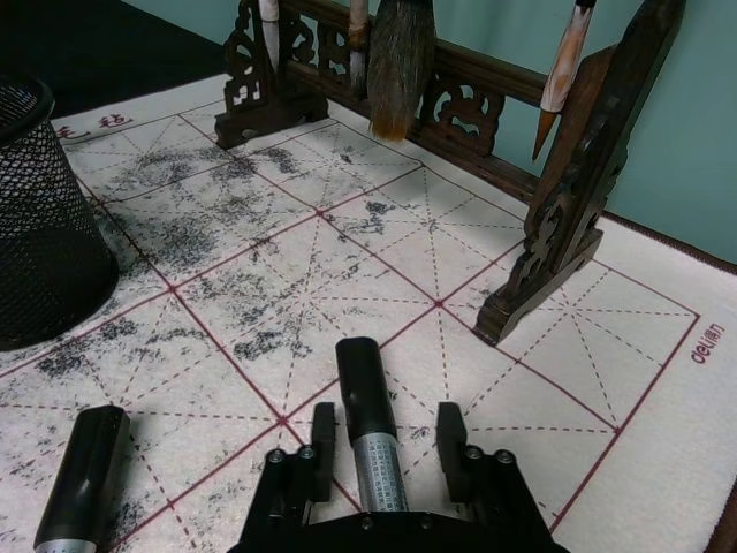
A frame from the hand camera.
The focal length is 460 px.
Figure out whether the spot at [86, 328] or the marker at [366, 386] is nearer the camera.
The nearer one is the marker at [366, 386].
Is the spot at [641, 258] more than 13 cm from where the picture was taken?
yes
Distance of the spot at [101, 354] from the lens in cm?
It's about 21.2 cm away.
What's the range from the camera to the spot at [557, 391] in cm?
It's roughly 20.7 cm from the lens.
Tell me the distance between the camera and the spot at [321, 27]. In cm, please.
It's 28.8 cm away.
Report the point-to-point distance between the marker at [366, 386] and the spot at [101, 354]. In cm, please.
Close to 12.8 cm.
